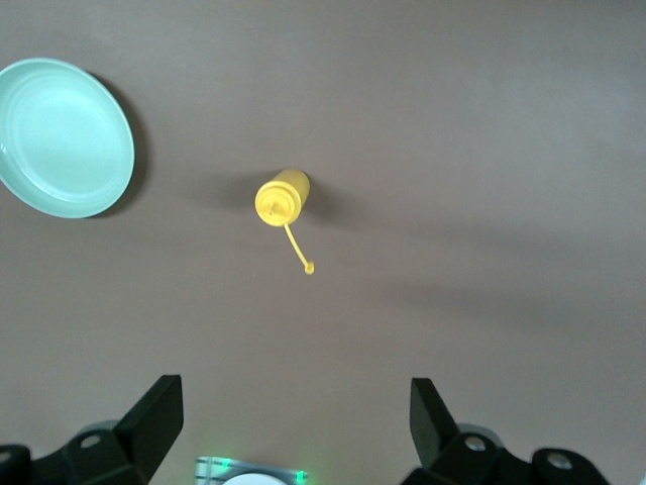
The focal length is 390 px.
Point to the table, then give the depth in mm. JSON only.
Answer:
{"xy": [293, 406], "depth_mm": 645}

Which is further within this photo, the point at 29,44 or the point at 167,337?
the point at 167,337

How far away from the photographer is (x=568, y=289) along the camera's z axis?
0.564 metres

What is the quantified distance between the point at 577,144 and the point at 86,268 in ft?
2.336

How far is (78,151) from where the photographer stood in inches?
20.59

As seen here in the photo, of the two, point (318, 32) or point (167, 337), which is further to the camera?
point (167, 337)

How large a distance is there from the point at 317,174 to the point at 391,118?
0.391ft

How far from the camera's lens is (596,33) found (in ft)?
1.526

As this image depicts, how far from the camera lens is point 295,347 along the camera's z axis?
2.002ft

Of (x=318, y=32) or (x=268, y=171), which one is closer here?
(x=318, y=32)

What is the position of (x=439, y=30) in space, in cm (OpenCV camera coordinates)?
(13.8, -25.9, 47.0)

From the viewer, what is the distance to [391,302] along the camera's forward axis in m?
0.580

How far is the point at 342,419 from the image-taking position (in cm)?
65.0

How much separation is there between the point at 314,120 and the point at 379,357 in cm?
36.5

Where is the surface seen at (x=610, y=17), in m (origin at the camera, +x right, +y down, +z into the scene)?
(0.337, -0.268, 0.460)

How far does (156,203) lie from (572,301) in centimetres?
61.8

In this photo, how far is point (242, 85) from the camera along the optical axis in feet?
1.629

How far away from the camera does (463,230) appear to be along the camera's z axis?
1.782ft
